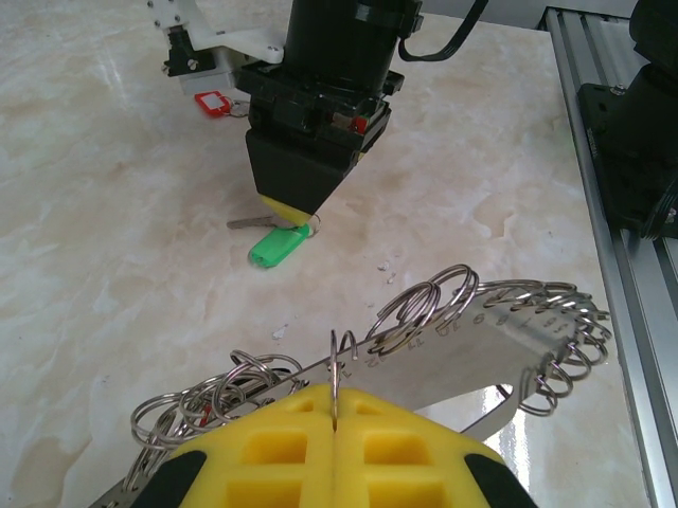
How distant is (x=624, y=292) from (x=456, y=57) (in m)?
0.32

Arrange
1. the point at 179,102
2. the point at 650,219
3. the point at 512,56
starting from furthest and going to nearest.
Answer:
the point at 512,56 > the point at 179,102 > the point at 650,219

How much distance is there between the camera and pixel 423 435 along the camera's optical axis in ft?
0.23

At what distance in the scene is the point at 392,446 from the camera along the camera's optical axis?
0.240ft

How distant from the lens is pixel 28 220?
28.3 centimetres

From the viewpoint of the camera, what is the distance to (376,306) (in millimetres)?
255

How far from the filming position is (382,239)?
28.9 cm

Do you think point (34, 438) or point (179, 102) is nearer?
point (34, 438)

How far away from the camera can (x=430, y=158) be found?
34.7 cm

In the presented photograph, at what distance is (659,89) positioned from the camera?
30.7cm

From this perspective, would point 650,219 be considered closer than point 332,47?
No

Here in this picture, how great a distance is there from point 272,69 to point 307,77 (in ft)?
0.06

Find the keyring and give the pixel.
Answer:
(456, 355)

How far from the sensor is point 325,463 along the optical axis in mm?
62

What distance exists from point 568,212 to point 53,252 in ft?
1.20

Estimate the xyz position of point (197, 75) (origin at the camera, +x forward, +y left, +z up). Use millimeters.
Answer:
(228, 74, 100)

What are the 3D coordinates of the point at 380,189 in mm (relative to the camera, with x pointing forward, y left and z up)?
(321, -38, 52)

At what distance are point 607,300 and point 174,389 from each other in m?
0.27
